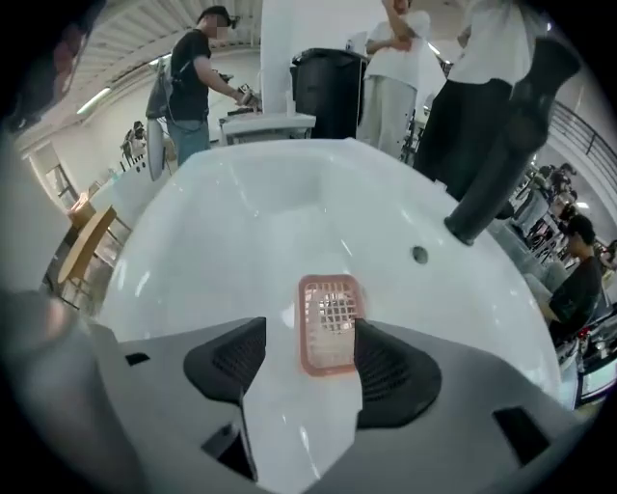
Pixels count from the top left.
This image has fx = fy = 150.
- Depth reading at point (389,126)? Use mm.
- Approx. 701 millimetres
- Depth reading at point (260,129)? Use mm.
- Approx. 587 millimetres
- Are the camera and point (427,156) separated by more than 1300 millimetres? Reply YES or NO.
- NO
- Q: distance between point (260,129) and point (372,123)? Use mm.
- Approx. 777 millimetres
